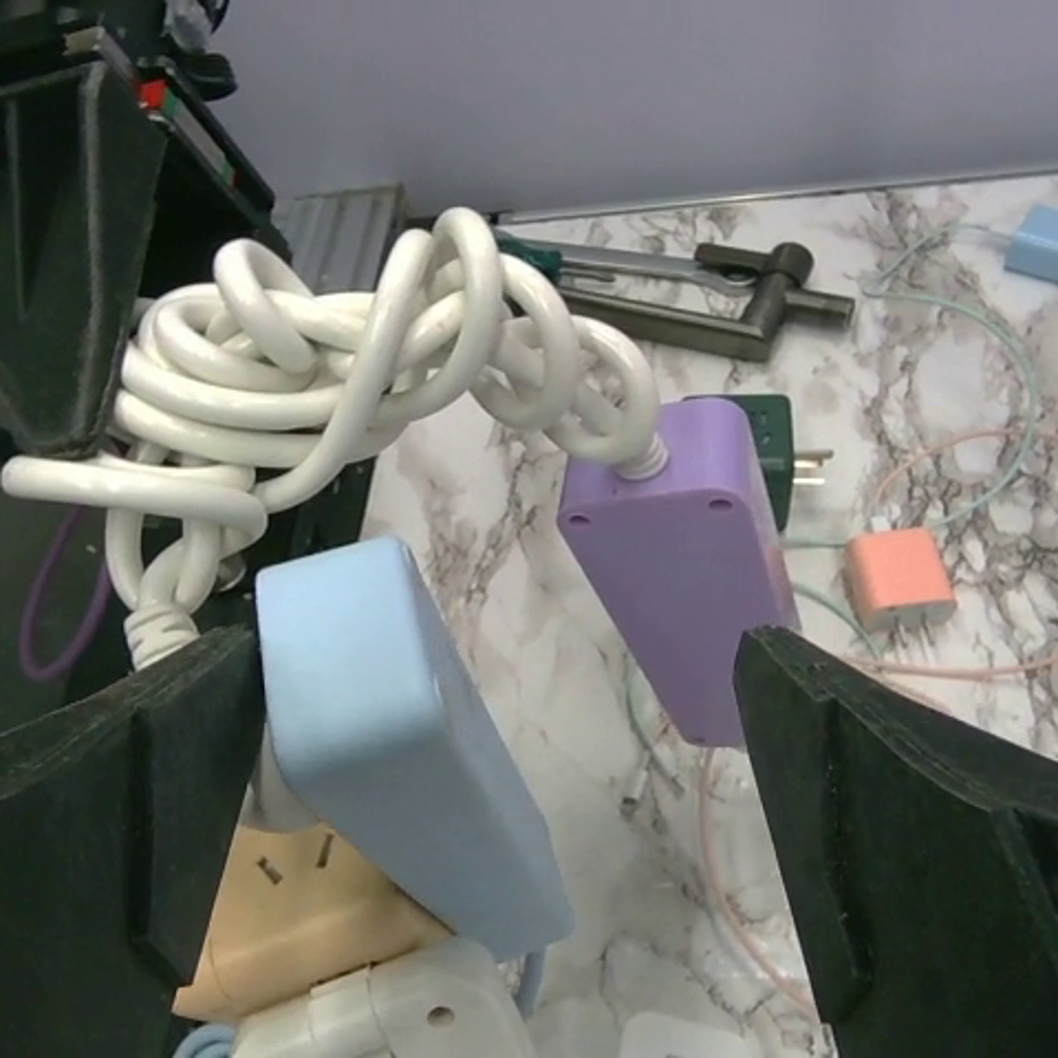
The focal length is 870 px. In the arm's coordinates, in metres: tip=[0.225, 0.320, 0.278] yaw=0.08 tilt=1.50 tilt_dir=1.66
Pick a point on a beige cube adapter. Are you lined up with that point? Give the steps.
Beige cube adapter: pixel (305, 913)
Where the gripper would land if it went straight down: (599, 951)
Error right in the picture ≈ -0.049 m
Error up in the picture ≈ -0.029 m, after correcting for the viewing angle (in raw pixels, the point is above the landing spot)
Picture right, in the arm's axes = (cos(yaw), sin(yaw)) = (cos(0.08), sin(0.08)) = (0.997, 0.080)
Picture up, in the arm's axes = (-sin(yaw), cos(yaw)) = (-0.080, 0.997)
Move = error right · picture right + error up · picture up = -0.049 · (0.997, 0.080) + (-0.029) · (-0.080, 0.997) = (-0.047, -0.033) m
Goal = tip + move = (0.225, 0.320) + (-0.047, -0.033) = (0.178, 0.287) m
Distance to move = √((-0.047)² + (-0.033)²) = 0.057 m
Lined up (within 0.02 m)? 0.057 ≥ 0.02, so no
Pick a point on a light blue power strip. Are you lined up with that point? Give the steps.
Light blue power strip: pixel (389, 748)
Where the gripper would land if it went straight down: (599, 951)
Error right in the picture ≈ -0.014 m
Error up in the picture ≈ -0.022 m, after correcting for the viewing angle (in raw pixels, the point is above the landing spot)
Picture right, in the arm's axes = (cos(yaw), sin(yaw)) = (cos(0.08), sin(0.08)) = (0.997, 0.080)
Picture up, in the arm's axes = (-sin(yaw), cos(yaw)) = (-0.080, 0.997)
Move = error right · picture right + error up · picture up = -0.014 · (0.997, 0.080) + (-0.022) · (-0.080, 0.997) = (-0.012, -0.023) m
Goal = tip + move = (0.225, 0.320) + (-0.012, -0.023) = (0.213, 0.297) m
Distance to move = √((-0.012)² + (-0.023)²) = 0.026 m
Lined up (within 0.02 m)? 0.026 ≥ 0.02, so no
